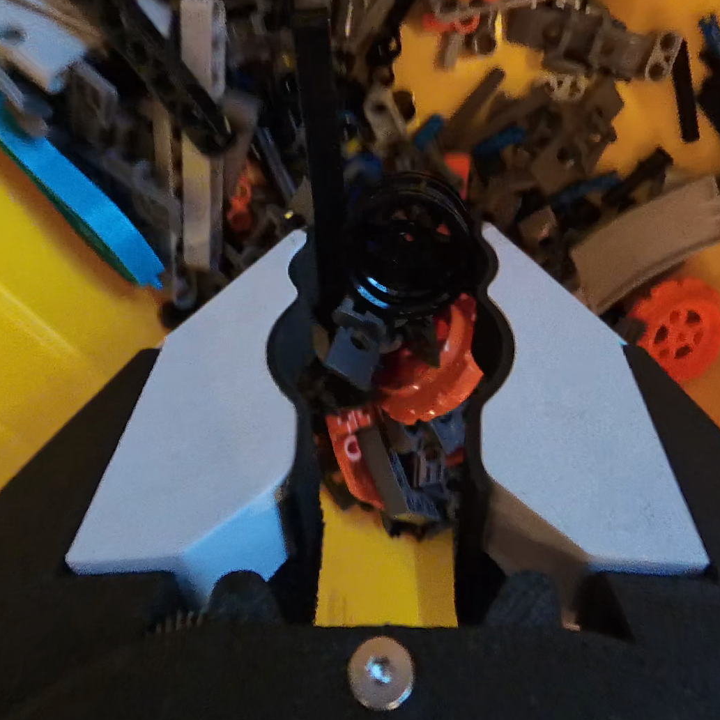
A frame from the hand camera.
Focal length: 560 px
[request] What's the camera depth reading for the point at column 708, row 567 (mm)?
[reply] 63 millimeters
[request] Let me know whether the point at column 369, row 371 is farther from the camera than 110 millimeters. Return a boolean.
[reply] true
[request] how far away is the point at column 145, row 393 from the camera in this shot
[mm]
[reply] 89 millimeters
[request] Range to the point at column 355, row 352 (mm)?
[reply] 149 millimeters
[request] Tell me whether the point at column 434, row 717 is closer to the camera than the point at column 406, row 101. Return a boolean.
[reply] true
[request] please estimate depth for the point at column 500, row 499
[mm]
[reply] 72 millimeters
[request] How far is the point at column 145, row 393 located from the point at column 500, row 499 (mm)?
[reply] 54 millimeters
